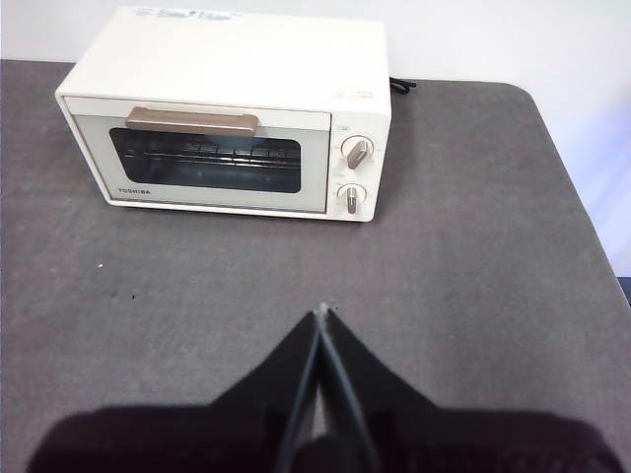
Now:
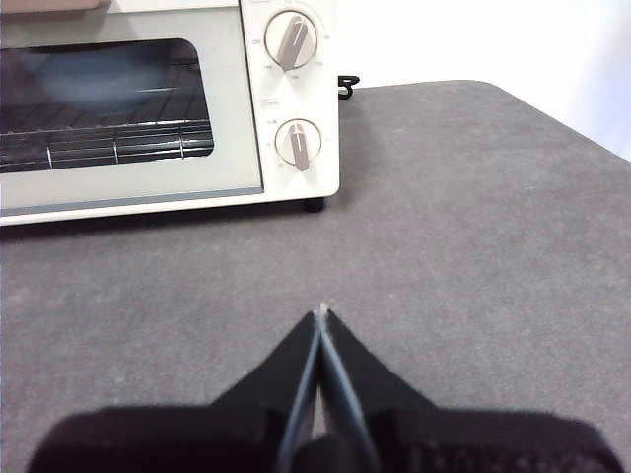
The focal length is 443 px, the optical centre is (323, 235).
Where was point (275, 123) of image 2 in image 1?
[339, 184]
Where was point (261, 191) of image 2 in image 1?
[324, 213]
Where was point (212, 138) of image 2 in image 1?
[300, 185]
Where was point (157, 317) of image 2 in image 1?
[260, 287]
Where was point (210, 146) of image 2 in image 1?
[298, 188]
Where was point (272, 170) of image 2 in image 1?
[333, 205]
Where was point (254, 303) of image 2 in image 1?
[311, 288]
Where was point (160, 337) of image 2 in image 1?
[262, 300]
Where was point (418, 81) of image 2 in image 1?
[469, 80]
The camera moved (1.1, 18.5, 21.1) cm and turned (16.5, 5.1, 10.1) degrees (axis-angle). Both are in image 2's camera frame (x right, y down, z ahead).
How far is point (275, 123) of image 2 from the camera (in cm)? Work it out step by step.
In image 1: (339, 184)
Lens distortion: small
Corrected for the turn = (339, 184) rotated by (-16.5, -5.1, -10.1) degrees = (302, 313)
Disparity in y = 313 - 123 = 190 px
Pixels from centre = 313 - 235 = 78 px
Depth = (focal length * move down - pixels from centre * move ahead) / disparity = (443 * 18.5 - 78 * 21.1) / 190 = (8195.5 - 1645.8) / 190 = 6549.7 / 190 = 34.5 cm
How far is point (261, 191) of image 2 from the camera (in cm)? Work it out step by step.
In image 1: (324, 213)
Lens distortion: small
Corrected for the turn = (324, 213) rotated by (-16.5, -5.1, -10.1) degrees = (291, 346)
Disparity in y = 346 - 191 = 155 px
Pixels from centre = 346 - 235 = 111 px
Depth = (focal length * move down - pixels from centre * move ahead) / disparity = (443 * 18.5 - 111 * 21.1) / 155 = (8195.5 - 2342.1) / 155 = 5853.4 / 155 = 37.8 cm
